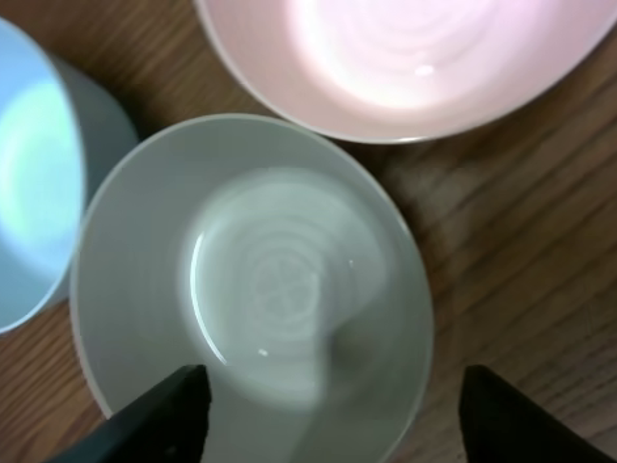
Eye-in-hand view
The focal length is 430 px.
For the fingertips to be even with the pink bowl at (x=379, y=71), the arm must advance 0.091 m.
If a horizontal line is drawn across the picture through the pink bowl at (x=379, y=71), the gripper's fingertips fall below it.
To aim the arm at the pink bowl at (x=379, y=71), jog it 0.018 m right and 0.061 m up.
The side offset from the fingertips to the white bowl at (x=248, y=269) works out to 0.033 m left.
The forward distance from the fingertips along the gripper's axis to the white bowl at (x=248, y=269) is 0.082 m.
